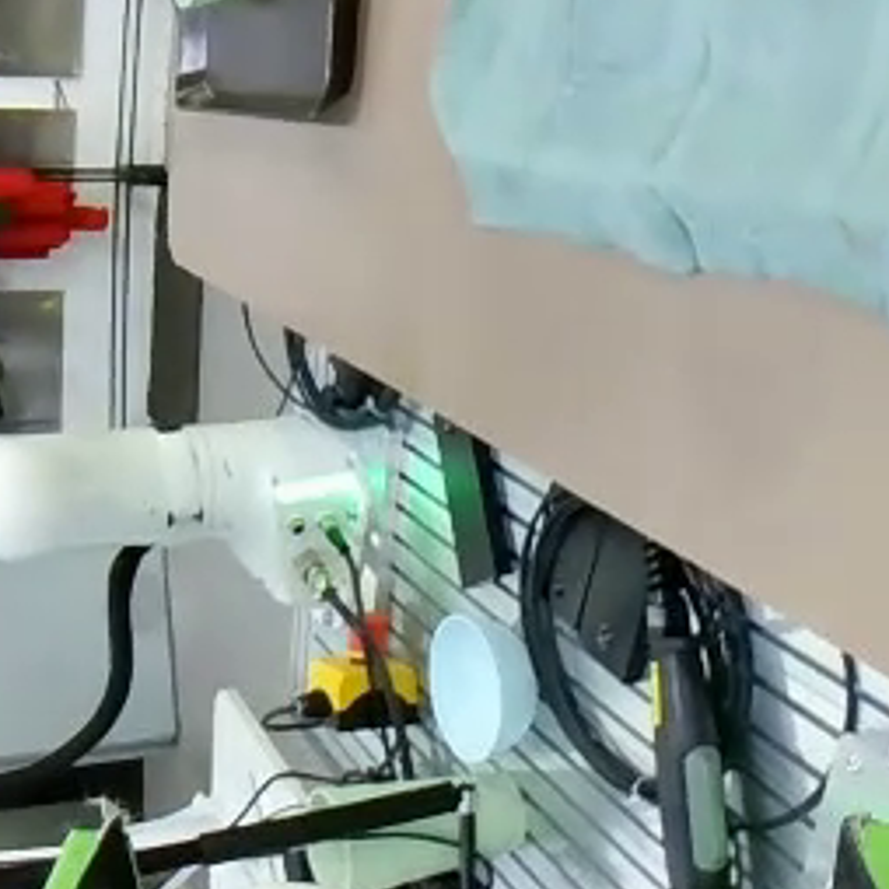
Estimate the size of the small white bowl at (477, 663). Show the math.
Actual size ~ 10.6 cm
Edge pixels: (483, 621), (483, 761)
Apparent size = 761 - 621 = 140 px
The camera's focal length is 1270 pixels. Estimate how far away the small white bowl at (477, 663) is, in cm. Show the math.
Depth = focal length * actual size / apparent size = 1270 * 10.6 / 140 = 96.2 cm
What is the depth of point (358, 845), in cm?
88.9
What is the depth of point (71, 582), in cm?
453.1
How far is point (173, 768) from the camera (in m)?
4.80
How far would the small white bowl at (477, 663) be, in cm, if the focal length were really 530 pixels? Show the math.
Depth = focal length * actual size / apparent size = 530 * 10.6 / 140 = 40.1 cm
